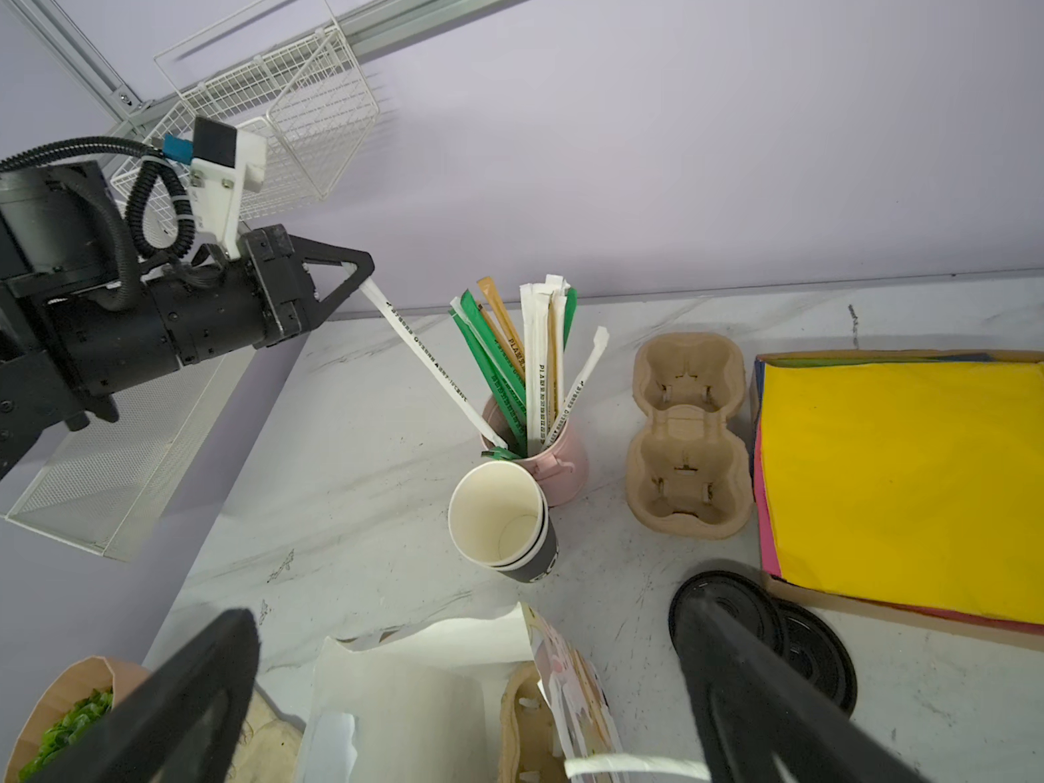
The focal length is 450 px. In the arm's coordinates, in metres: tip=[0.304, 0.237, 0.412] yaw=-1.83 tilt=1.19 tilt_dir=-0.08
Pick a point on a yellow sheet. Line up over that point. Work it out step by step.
Yellow sheet: pixel (938, 501)
Going straight down, the gripper lands at: (657, 737)
Error right in the picture: about 0.244 m
Error up in the picture: about 0.130 m
Picture right, in the arm's axes = (cos(yaw), sin(yaw)) = (cos(-1.83), sin(-1.83)) = (-0.256, -0.967)
Picture up, in the arm's axes = (-sin(yaw), cos(yaw)) = (0.967, -0.256)
Move = error right * picture right + error up * picture up = 0.244 * (-0.256, -0.967) + 0.130 * (0.967, -0.256) = (0.063, -0.269) m
New position = tip + move = (0.304, 0.237) + (0.063, -0.269) = (0.367, -0.032) m
Distance to move = sqrt(0.063^2 + (-0.269)^2) = 0.276 m
Lined up to begin with (within 0.02 m)? 0.276 >= 0.02, so no
